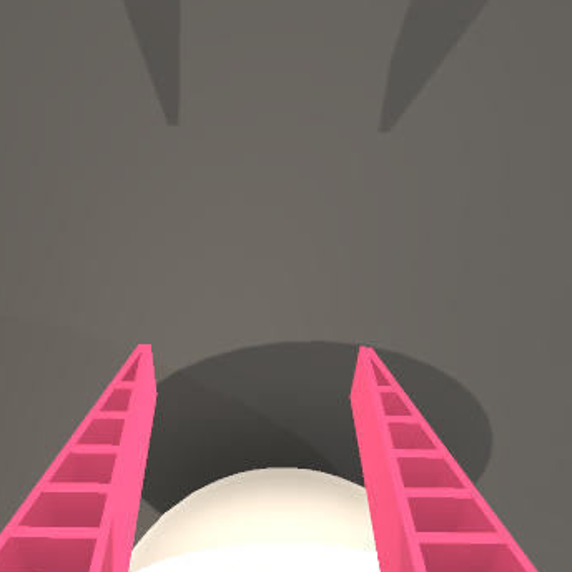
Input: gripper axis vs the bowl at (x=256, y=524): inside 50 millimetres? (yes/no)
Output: no
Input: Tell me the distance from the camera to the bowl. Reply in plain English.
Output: The depth is 184 millimetres.
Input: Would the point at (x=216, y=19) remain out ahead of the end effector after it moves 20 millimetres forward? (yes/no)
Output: yes
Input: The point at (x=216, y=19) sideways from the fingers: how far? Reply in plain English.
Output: Looks like 9 millimetres left.
